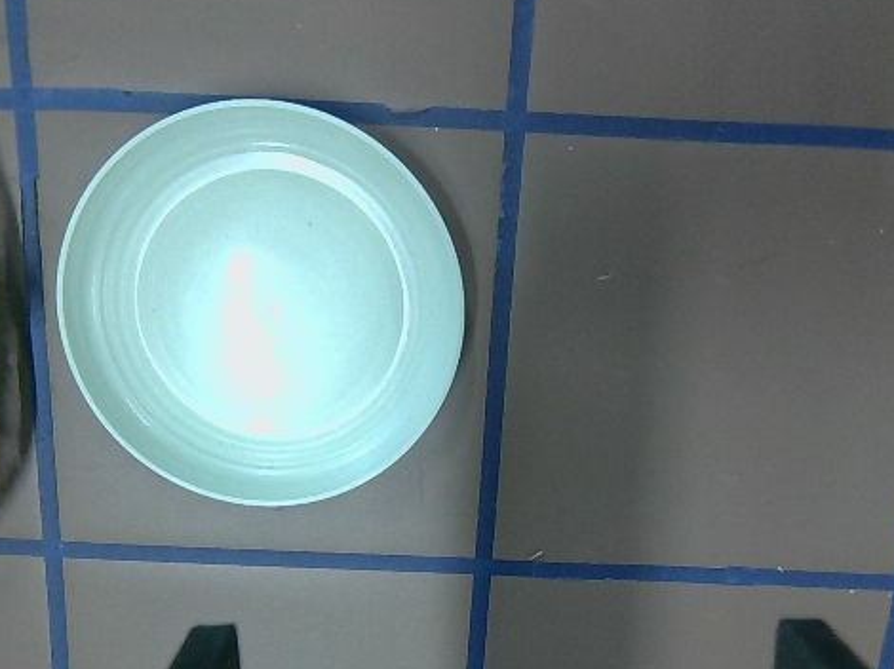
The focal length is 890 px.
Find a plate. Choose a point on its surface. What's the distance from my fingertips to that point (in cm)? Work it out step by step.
Where the fingertips would meet: pixel (505, 640), depth ≈ 15.9 cm
Plate: pixel (263, 293), depth ≈ 44.8 cm
Ahead = object depth - fingertip depth = 44.8 - 15.9 = 28.9 cm
Right of the fingertips ≈ -10.1 cm
Down from the fingertips ≈ -10.5 cm
Total distance = √(ahead² + right² + down²) = √(28.9² + (-10.1)² + (-10.5)²) = 32.4 cm
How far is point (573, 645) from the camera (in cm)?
50.9
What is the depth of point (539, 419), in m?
0.473
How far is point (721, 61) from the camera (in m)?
0.427
